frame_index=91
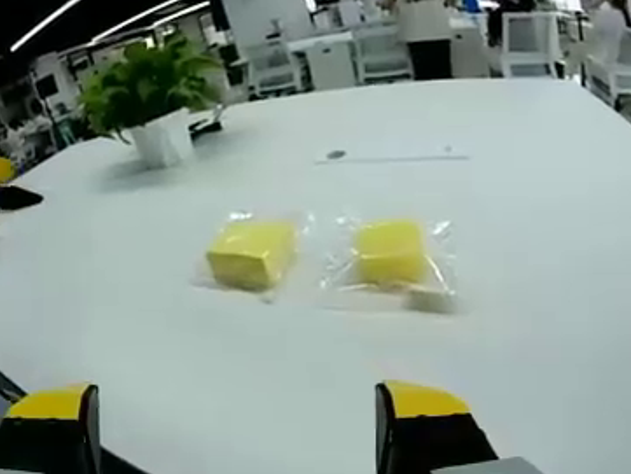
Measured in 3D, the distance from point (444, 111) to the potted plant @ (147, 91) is 686 millimetres.
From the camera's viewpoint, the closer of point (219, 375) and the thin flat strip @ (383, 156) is point (219, 375).
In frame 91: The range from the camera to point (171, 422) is 274 millimetres.
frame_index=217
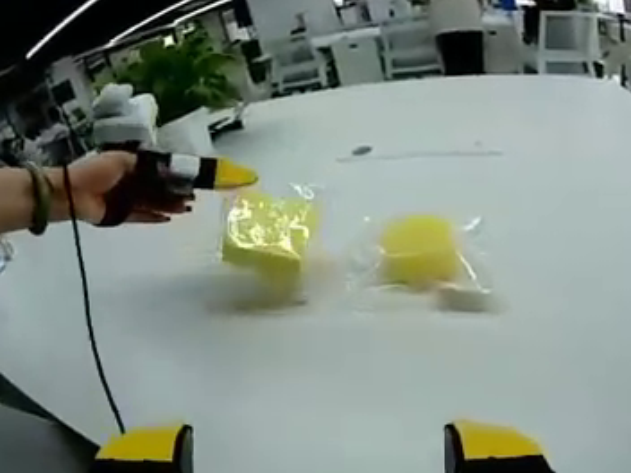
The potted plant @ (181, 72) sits 765 millimetres from the camera.
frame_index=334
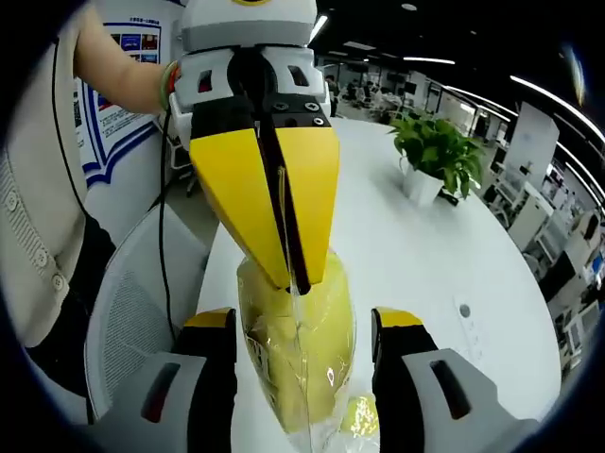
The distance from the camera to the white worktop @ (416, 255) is 467 millimetres.
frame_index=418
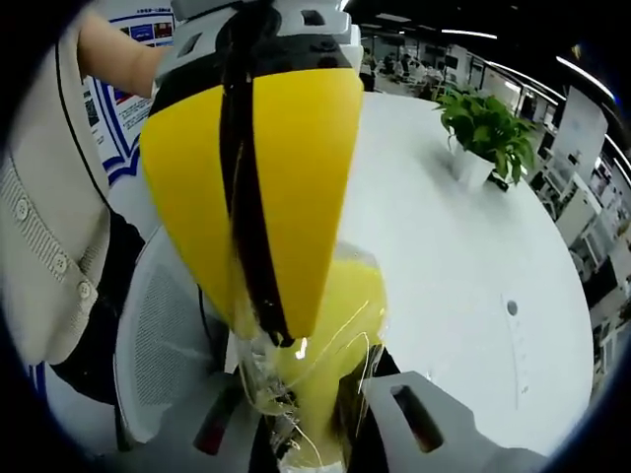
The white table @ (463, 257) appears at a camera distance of 393 millimetres.
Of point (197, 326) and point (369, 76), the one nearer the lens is point (197, 326).
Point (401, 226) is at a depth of 457 millimetres.
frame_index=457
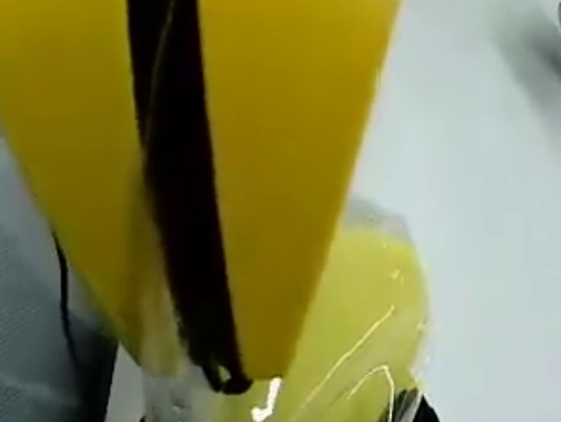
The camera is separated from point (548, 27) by 665 millimetres.
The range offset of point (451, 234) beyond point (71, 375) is 81 millimetres.
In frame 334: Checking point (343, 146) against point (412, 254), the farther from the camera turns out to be point (343, 146).
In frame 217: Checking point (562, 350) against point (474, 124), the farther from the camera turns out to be point (474, 124).
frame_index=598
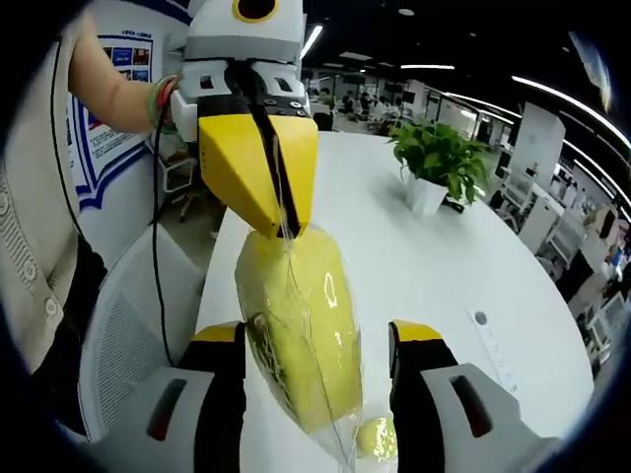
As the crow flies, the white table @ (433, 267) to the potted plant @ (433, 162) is 285 millimetres.
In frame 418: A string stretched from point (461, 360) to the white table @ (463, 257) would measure 237 millimetres.
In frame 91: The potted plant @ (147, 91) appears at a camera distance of 711 millimetres.
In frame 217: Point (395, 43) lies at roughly 2910 millimetres from the camera.
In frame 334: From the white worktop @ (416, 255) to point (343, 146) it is 729 millimetres.
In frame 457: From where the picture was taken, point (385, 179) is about 440 millimetres away.
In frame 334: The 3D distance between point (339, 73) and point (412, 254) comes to 6027 millimetres.
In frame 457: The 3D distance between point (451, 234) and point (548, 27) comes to 640 millimetres.
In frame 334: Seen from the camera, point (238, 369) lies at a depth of 254 millimetres.
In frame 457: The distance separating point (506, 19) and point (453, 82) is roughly 317 millimetres.
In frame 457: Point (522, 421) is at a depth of 282 millimetres.
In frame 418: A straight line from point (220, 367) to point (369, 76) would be 2807 millimetres long.
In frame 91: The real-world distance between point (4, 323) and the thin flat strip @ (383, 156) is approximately 714 millimetres.
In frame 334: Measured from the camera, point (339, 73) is 4490 millimetres away.
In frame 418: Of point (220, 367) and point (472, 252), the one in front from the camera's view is point (220, 367).
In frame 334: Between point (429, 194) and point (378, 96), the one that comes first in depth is point (429, 194).
